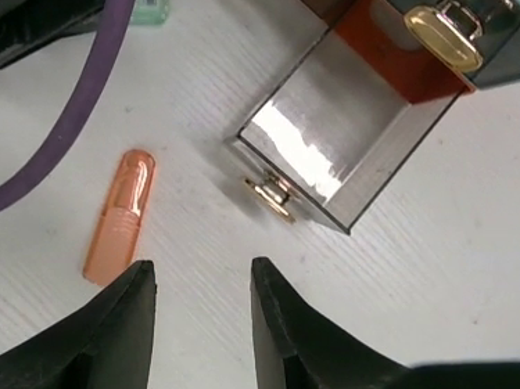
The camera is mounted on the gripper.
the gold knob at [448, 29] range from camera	0.233 meters
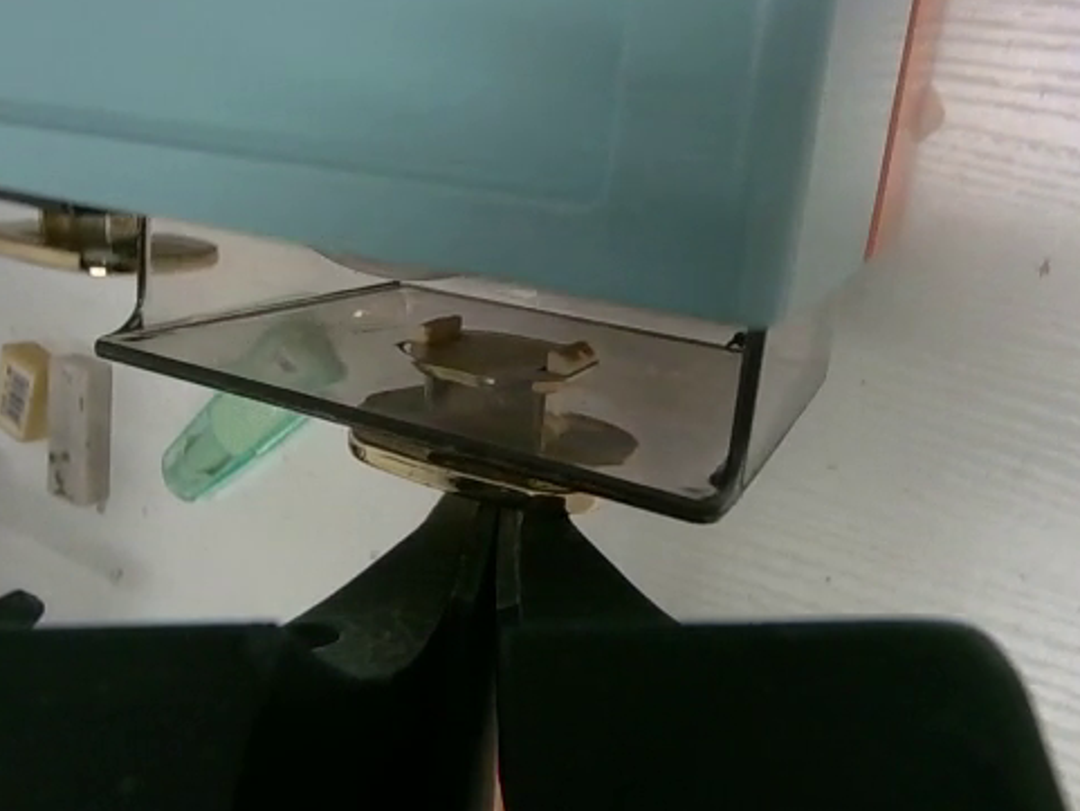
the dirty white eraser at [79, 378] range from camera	0.316 meters
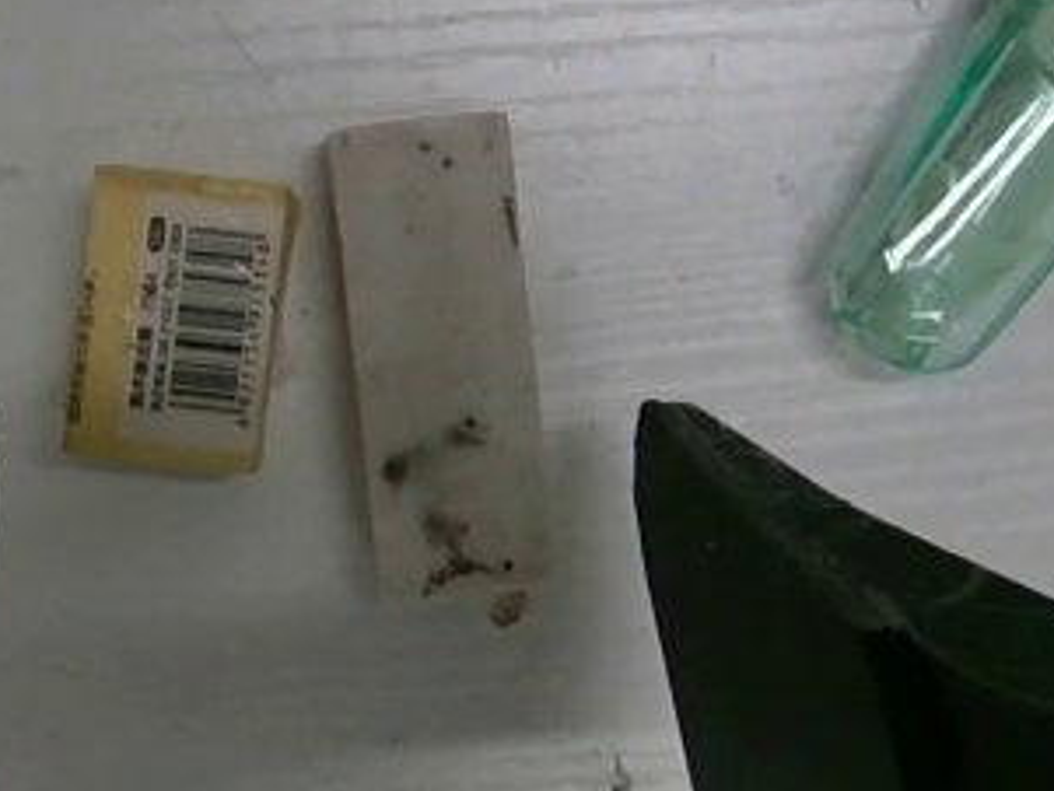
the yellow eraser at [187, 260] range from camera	0.149 meters
